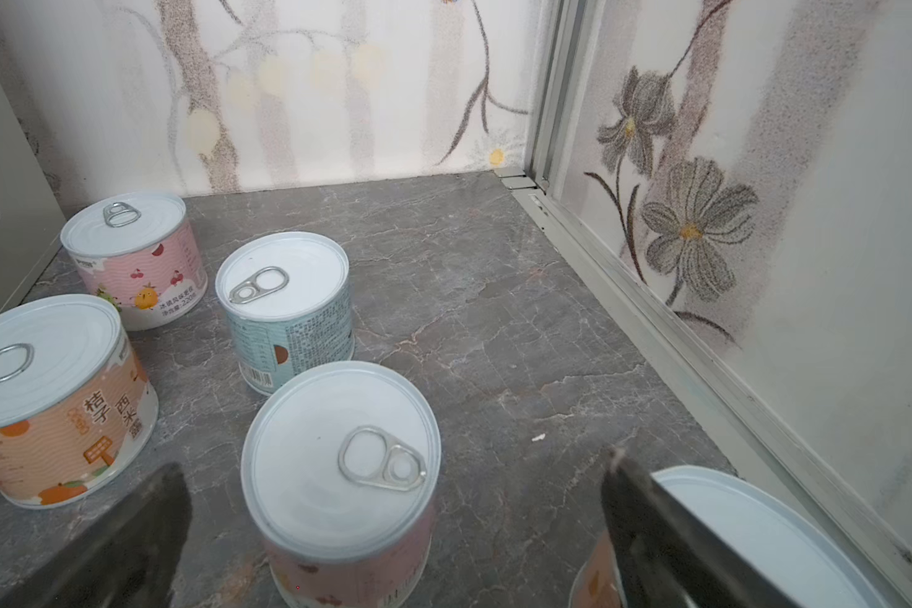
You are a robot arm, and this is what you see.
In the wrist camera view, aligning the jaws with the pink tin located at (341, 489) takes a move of 1.8 cm to the left and 5.2 cm down.
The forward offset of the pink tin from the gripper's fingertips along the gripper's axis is 3.6 cm.
